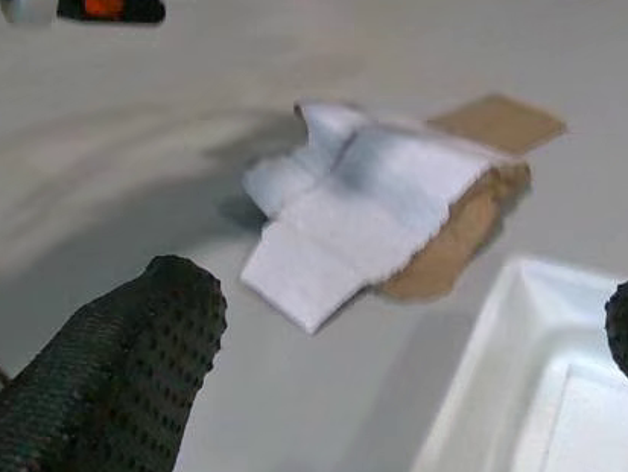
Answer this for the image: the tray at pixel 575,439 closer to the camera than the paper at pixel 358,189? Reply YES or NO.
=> YES
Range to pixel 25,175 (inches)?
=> In this image, the depth of pixel 25,175 is roughly 13.0 inches.
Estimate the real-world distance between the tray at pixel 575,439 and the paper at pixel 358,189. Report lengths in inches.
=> The Euclidean distance from the tray at pixel 575,439 to the paper at pixel 358,189 measures 5.2 inches.
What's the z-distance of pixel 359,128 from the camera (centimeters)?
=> The estimated depth of pixel 359,128 from the camera is 27.5 centimeters.
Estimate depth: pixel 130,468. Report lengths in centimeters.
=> The distance from the camera to pixel 130,468 is 7.2 centimeters.
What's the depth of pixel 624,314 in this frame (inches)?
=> The range from the camera to pixel 624,314 is 3.7 inches.
